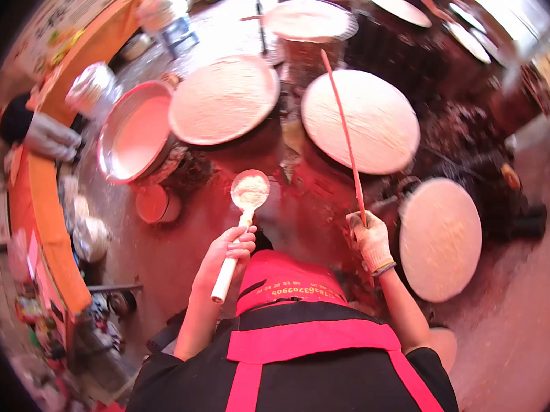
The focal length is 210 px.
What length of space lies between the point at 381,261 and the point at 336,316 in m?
0.167

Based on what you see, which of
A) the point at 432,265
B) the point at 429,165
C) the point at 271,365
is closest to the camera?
the point at 271,365

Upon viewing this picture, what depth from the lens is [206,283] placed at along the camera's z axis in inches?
12.09

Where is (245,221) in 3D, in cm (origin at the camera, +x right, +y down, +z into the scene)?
(-6.0, 3.0, 42.2)

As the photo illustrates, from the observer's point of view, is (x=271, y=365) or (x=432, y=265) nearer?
(x=271, y=365)

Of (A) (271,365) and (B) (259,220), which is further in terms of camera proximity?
(B) (259,220)

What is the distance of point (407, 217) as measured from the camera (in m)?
0.504

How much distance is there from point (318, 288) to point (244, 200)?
0.852ft

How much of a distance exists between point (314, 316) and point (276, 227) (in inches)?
43.01

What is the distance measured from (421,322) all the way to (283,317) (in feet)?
0.979

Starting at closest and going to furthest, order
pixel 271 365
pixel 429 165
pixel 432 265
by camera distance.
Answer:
pixel 271 365
pixel 432 265
pixel 429 165

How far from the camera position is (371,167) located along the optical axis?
0.538 m

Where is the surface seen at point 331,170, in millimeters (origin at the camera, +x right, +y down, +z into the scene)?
(174, -111, 639)

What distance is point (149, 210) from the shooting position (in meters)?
1.205

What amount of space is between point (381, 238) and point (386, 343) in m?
0.217

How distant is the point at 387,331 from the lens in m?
0.232

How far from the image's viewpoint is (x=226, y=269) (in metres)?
0.309

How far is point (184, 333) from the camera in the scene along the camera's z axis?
0.299m

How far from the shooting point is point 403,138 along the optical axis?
540mm

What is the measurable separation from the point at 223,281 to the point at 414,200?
53.8cm

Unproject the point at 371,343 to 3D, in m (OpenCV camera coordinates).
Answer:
(0.115, 0.170, 0.199)

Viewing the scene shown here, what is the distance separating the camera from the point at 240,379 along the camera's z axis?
5.90 inches
